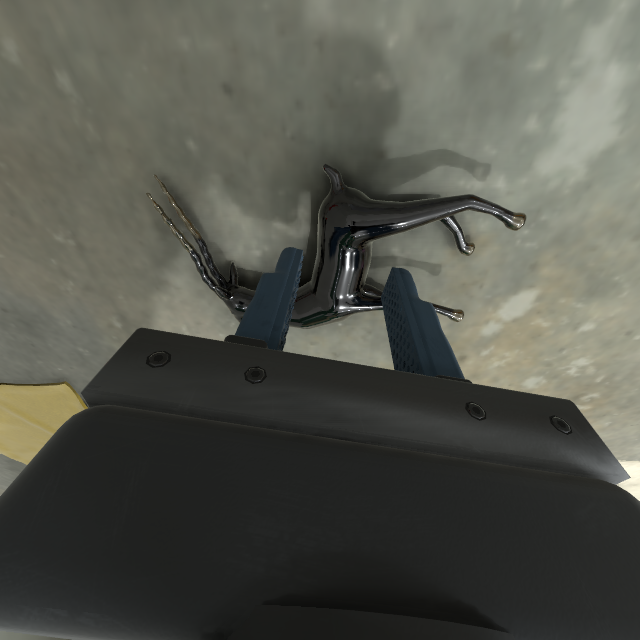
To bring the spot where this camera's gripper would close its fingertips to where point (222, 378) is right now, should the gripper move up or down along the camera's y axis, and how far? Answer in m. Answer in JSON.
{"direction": "down", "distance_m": 0.037}

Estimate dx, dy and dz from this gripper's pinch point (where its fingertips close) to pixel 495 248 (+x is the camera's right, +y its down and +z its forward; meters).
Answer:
(0.101, -0.022, 0.029)

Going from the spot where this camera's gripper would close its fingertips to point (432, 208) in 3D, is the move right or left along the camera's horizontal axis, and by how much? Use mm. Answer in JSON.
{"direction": "right", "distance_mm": 41}

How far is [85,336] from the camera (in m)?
0.257

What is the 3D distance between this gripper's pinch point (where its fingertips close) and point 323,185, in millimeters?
57

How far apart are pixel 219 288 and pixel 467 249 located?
0.155 meters

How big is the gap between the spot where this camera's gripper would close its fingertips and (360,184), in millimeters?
56

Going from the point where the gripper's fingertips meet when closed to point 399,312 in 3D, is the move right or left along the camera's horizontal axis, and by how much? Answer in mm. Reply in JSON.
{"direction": "right", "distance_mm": 22}

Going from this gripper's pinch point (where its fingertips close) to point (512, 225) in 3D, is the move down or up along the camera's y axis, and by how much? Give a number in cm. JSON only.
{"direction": "up", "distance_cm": 2.1}

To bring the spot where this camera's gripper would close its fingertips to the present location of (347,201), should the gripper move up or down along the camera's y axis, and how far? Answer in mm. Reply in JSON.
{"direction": "up", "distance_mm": 34}

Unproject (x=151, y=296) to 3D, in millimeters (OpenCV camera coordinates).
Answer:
(-135, -19, 222)

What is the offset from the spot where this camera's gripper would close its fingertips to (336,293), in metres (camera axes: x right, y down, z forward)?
(-0.003, 0.009, 0.016)

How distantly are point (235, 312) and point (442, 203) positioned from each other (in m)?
0.141

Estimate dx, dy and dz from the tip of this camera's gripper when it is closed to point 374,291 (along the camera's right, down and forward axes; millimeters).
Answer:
(25, 5, 43)

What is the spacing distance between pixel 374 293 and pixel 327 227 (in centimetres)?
6.5

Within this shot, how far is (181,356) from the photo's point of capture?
6.1 centimetres

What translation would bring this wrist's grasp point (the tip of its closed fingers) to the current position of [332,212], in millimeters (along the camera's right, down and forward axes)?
(-7, -30, -9)

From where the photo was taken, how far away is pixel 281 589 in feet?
0.115

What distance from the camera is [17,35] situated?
0.130 m

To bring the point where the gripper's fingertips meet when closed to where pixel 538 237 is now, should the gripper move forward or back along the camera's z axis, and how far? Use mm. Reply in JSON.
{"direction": "forward", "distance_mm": 23}
